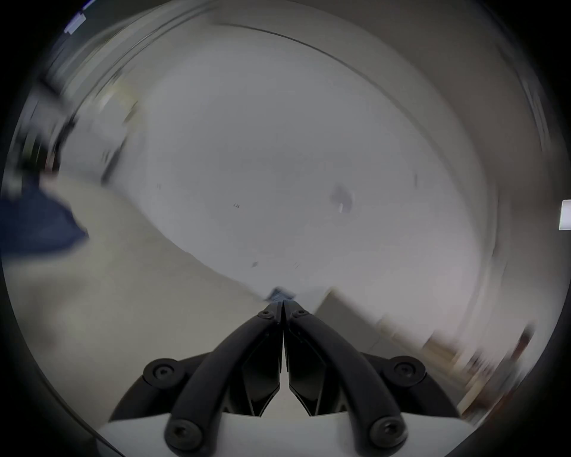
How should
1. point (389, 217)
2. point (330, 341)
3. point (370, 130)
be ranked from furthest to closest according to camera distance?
point (389, 217), point (370, 130), point (330, 341)

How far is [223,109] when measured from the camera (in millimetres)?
1085

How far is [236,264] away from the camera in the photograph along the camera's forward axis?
3.746 feet

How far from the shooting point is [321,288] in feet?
4.15

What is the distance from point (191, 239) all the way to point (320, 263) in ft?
3.17

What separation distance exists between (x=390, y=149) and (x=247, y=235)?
1.31 meters

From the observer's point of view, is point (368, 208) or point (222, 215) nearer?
point (222, 215)

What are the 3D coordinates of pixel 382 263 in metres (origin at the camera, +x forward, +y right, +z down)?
(1.304, 0.846, 0.297)

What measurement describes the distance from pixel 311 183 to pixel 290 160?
0.24m

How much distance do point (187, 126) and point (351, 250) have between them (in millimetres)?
1673

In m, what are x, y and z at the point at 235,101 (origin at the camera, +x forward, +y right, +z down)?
(1.084, -0.406, -1.037)

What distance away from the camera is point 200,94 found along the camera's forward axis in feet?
3.44

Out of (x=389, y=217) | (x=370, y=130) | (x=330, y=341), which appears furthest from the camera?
(x=389, y=217)

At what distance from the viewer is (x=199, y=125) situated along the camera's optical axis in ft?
3.51

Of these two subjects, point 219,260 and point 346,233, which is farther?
point 346,233

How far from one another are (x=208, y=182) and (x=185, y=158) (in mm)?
286

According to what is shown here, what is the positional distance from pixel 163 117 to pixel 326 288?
2.00 meters

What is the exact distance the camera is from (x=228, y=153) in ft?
3.70

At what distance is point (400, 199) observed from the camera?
50.15 inches

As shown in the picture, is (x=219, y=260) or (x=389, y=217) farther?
(x=389, y=217)

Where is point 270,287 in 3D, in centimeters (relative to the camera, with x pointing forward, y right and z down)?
(120.4, -11.2, 43.3)

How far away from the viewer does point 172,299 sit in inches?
20.41

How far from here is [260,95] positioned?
1.09 m
